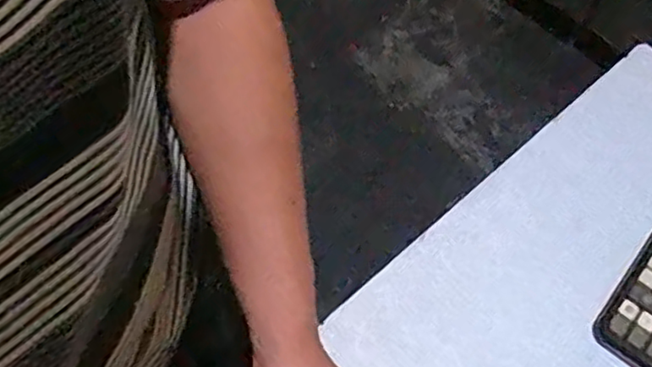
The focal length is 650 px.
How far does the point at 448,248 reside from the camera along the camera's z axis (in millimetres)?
653

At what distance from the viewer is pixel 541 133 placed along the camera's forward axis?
712 millimetres

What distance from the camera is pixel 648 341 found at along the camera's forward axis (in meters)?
0.57

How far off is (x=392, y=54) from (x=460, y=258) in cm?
25.6

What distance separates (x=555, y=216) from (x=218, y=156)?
391mm

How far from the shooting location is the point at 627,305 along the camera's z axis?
57.8 centimetres

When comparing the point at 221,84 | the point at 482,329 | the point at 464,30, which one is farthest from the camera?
the point at 464,30

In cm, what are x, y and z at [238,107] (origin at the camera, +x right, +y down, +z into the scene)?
(-5.6, -5.0, 43.1)

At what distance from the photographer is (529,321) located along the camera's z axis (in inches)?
24.30

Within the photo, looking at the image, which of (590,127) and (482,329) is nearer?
(482,329)

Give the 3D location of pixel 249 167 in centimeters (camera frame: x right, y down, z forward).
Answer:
(-5.0, -1.1, 43.7)

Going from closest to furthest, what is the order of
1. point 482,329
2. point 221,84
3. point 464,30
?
1. point 221,84
2. point 482,329
3. point 464,30

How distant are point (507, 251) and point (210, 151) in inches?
13.69

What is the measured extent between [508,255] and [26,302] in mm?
458

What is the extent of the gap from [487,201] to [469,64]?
6.14 inches

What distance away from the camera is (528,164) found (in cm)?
70.5

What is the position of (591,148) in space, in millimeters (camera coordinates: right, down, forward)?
(297, -39, 702)

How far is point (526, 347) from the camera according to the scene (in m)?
0.61

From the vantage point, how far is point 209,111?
431 millimetres

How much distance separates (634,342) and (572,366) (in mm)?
60

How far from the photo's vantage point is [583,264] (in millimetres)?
641

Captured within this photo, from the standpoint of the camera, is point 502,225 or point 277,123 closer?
point 277,123
